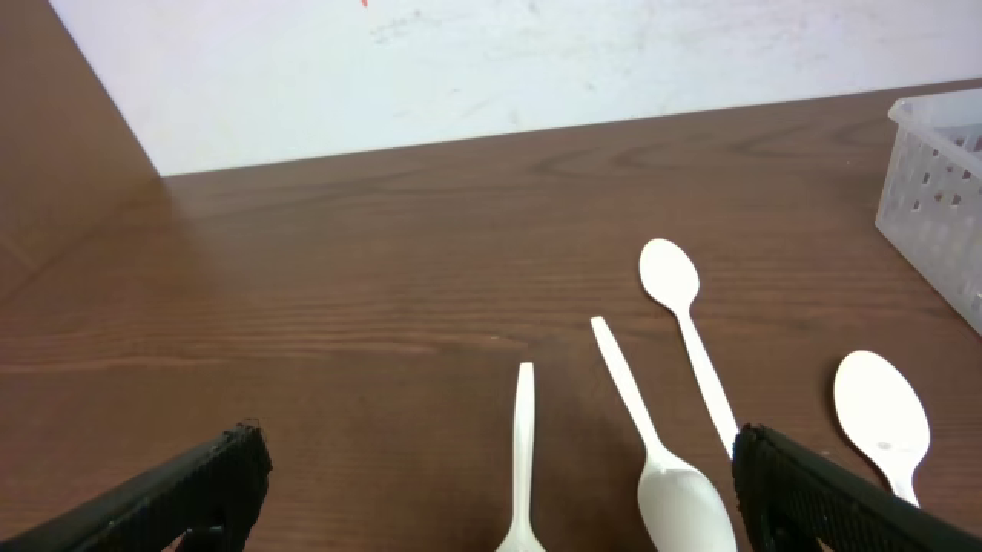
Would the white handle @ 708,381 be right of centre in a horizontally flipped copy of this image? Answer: no
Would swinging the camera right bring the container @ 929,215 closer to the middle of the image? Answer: yes
